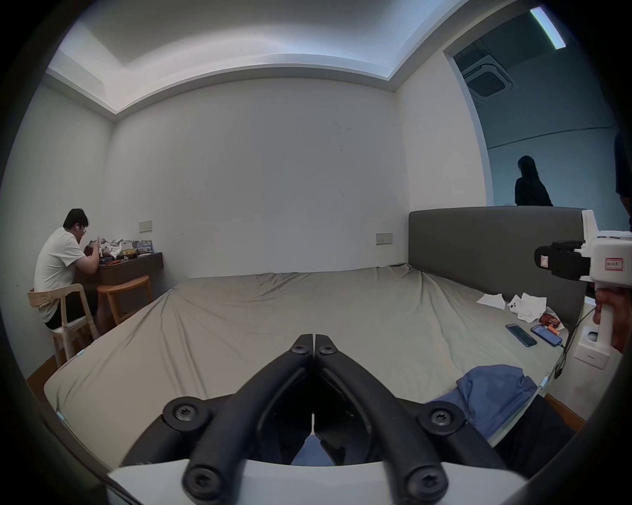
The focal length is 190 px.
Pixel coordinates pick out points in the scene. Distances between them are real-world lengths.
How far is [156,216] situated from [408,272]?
2225 millimetres

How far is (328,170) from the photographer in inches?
56.76

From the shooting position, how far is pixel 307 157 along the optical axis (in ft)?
4.593

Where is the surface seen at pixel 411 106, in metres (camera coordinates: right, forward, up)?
(0.889, 1.238, 1.372)

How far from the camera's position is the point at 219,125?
48.48 inches

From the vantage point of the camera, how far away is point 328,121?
1.378m

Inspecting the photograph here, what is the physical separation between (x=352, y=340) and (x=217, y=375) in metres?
0.441

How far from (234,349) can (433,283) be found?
117.2 centimetres

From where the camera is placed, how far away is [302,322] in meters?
0.732

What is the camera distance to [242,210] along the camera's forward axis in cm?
138.1

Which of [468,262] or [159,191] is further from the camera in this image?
[159,191]

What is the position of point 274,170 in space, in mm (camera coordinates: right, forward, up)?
(-335, 1376, 658)

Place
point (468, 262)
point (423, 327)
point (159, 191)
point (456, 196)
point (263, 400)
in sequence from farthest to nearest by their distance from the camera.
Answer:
point (159, 191)
point (456, 196)
point (468, 262)
point (423, 327)
point (263, 400)

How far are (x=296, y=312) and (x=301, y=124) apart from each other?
57.88 inches

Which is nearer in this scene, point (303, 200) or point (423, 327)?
point (423, 327)

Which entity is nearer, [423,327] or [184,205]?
[423,327]

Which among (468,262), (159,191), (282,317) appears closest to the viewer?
(282,317)

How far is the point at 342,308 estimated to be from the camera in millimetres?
840

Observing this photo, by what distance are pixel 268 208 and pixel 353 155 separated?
85.1 cm

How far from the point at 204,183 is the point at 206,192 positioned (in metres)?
0.085

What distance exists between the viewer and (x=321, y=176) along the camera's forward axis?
144.2 cm

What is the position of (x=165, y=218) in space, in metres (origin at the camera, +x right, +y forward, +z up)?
(-1.318, 1.268, 0.305)

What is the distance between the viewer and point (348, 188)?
4.884 ft
